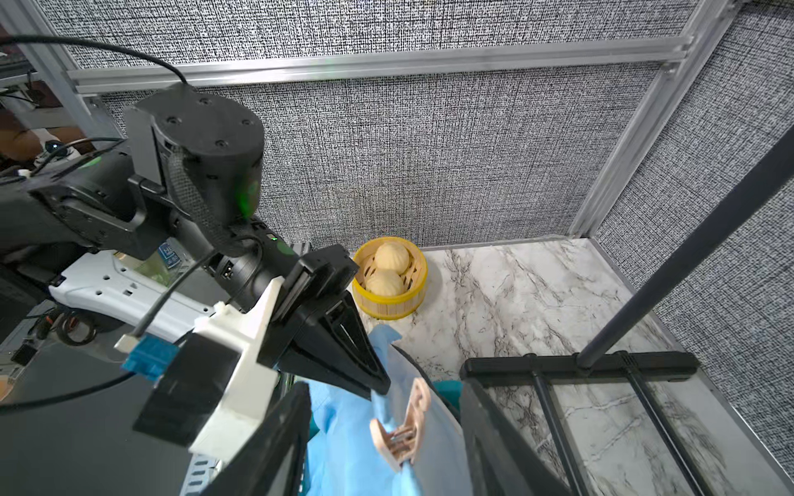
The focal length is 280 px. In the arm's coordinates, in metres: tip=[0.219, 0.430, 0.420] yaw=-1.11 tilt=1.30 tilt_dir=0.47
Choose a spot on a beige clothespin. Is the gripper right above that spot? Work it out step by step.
Beige clothespin: at (403, 429)
Going straight down, the gripper lands at: (388, 462)
Offset right in the image: about 0.008 m
Offset up in the image: about 0.015 m
Image right, in the arm's axes = (cos(yaw), sin(yaw)) = (cos(-1.11), sin(-1.11)) = (0.445, -0.896)
Image up, in the arm's axes = (-sin(yaw), cos(yaw)) = (0.896, 0.445)
Move = offset right * image right + offset up * image up = 0.008 * (0.445, -0.896) + 0.015 * (0.896, 0.445) = (0.017, 0.000) m
Target = tip + move = (0.219, 0.430) + (0.017, 0.000) = (0.236, 0.430) m
Length of the move = sqrt(0.017^2 + 0.000^2) = 0.017 m
Lined up (within 0.02 m)? 0.017 < 0.02, so yes
